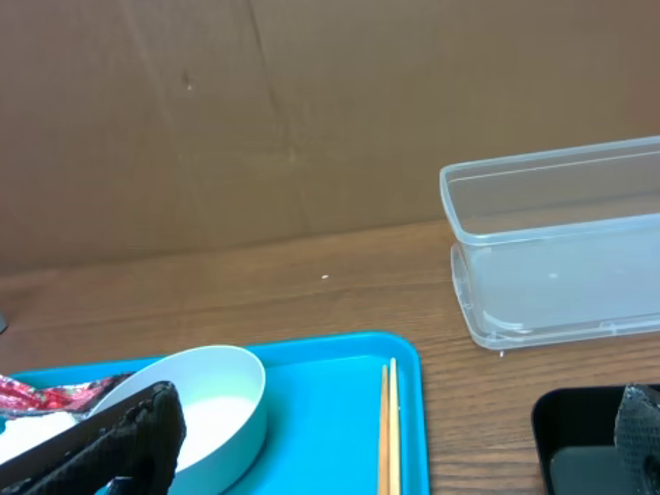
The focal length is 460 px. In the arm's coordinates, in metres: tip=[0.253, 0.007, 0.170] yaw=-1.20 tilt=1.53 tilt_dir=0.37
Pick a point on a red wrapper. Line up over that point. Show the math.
Red wrapper: pixel (3, 397)
Spot straight below the gripper: below the picture
Error right in the picture ~ -0.348 m
Error up in the picture ~ 0.201 m
Picture right, in the arm's axes = (cos(yaw), sin(yaw)) = (cos(-1.20), sin(-1.20)) = (0.362, -0.932)
Picture up, in the arm's axes = (-sin(yaw), cos(yaw)) = (0.932, 0.362)
Move = error right * picture right + error up * picture up = -0.348 * (0.362, -0.932) + 0.201 * (0.932, 0.362) = (0.061, 0.397) m
Goal = tip + move = (0.253, 0.007) + (0.061, 0.397) = (0.314, 0.404) m
Distance to move = sqrt(0.061**2 + 0.397**2) = 0.402 m
Lined up to begin with (within 0.02 m)? 0.402 >= 0.02, so no
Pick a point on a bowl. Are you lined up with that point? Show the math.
Bowl: pixel (215, 373)
Spot straight below the gripper: below the picture
Error right in the picture ~ -0.168 m
Error up in the picture ~ 0.202 m
Picture right, in the arm's axes = (cos(yaw), sin(yaw)) = (cos(-1.20), sin(-1.20)) = (0.362, -0.932)
Picture up, in the arm's axes = (-sin(yaw), cos(yaw)) = (0.932, 0.362)
Move = error right * picture right + error up * picture up = -0.168 * (0.362, -0.932) + 0.202 * (0.932, 0.362) = (0.127, 0.230) m
Goal = tip + move = (0.253, 0.007) + (0.127, 0.230) = (0.380, 0.237) m
Distance to move = sqrt(0.127**2 + 0.230**2) = 0.263 m
Lined up (within 0.02 m)? 0.263 >= 0.02, so no
